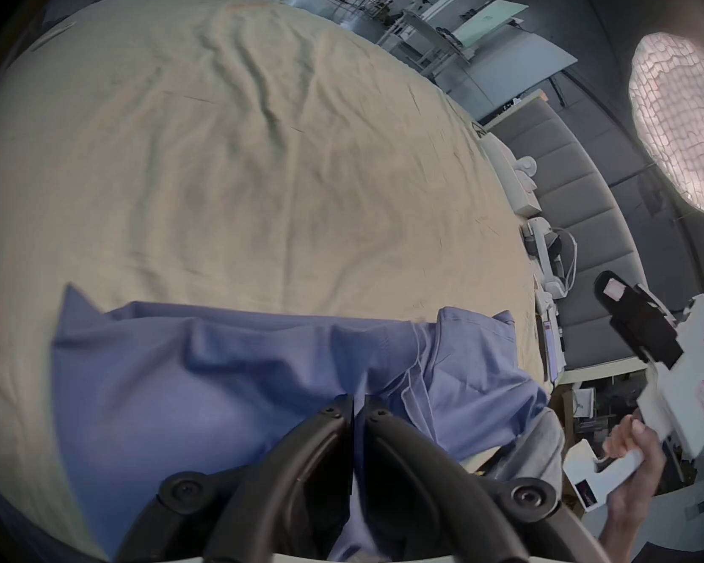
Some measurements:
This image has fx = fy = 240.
What is the Euclidean distance between the spot at 551,430 and the spot at 357,181, in inches? A rough figure will do.
Answer: 20 inches
please estimate depth for the spot at 200,156
Report lengths in inches. A rough figure will do.
Answer: Looks like 6 inches.
What distance separates the spot at 551,430 from the camera, in inches? A rough figure will do.
Answer: Approximately 11 inches.
Which is closer: the spot at 328,217, the spot at 357,181?
Answer: That's the spot at 328,217.
Depth of the spot at 359,177 from the viewer, in inches? A rough figure will do.
Answer: Depth: 9 inches.
